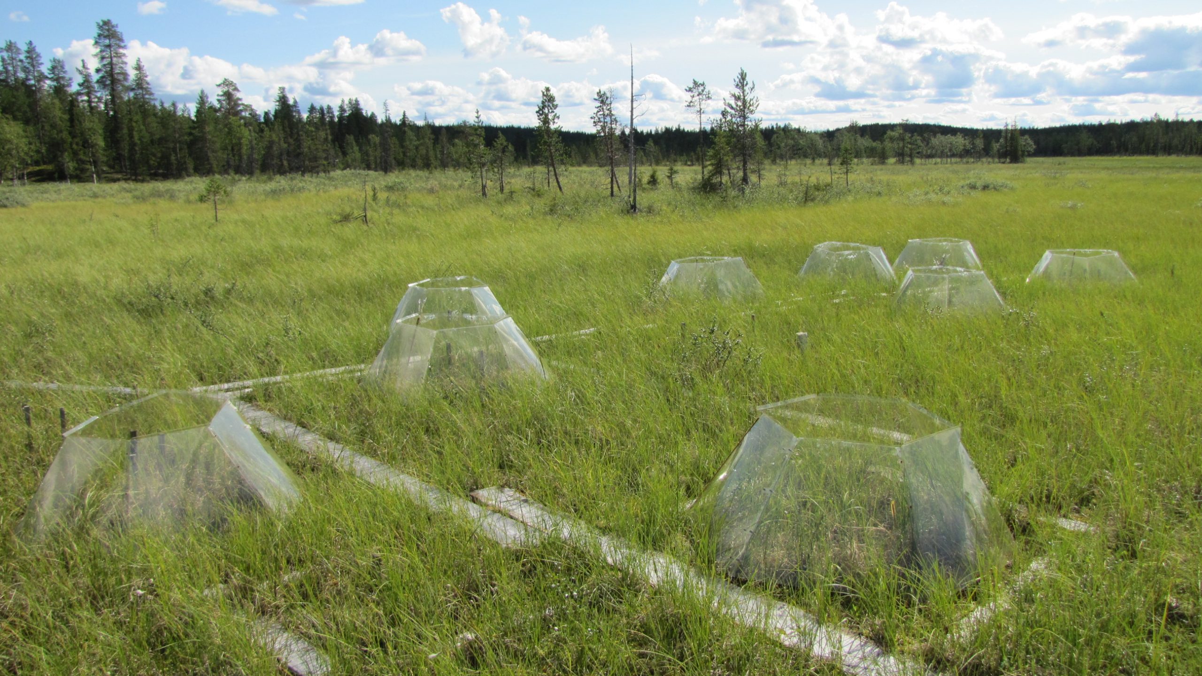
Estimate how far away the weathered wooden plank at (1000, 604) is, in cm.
221.1
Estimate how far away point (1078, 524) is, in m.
2.78
